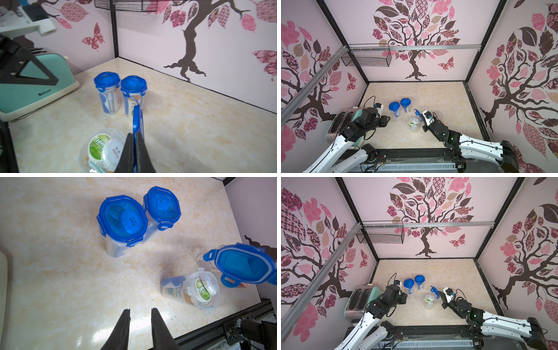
From where this photo was taken, how far away is the countertop located at (75, 296)?
24.0 centimetres.
how far the surface at (144, 248) from the countertop located at (75, 296)
23.4 centimetres.
Let me know the depth of the surface at (147, 325).
28.6 centimetres.
Is it the surface at (144, 248) or the surface at (230, 298) that's closer to the camera?
The surface at (144, 248).
Find which of the surface at (88, 229) and the surface at (40, 282) lies farther from the camera.
The surface at (88, 229).
Tell me how far it is between the surface at (147, 325) and the surface at (88, 229).
31.6 centimetres.
